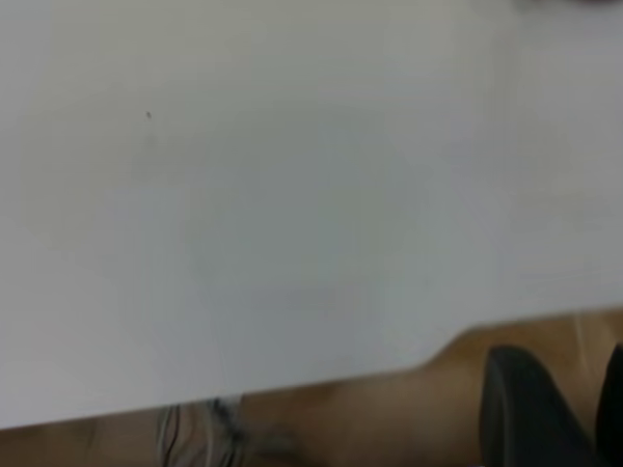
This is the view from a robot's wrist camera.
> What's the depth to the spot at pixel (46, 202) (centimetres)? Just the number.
52.9
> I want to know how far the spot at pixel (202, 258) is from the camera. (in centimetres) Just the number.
51.2
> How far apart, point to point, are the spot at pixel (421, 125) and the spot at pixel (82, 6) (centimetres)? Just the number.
31.1
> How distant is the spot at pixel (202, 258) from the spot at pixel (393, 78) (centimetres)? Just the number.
21.9
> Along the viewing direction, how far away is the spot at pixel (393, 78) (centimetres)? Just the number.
53.8
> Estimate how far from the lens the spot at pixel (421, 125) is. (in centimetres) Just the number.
52.8
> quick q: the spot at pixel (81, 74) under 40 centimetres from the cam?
no
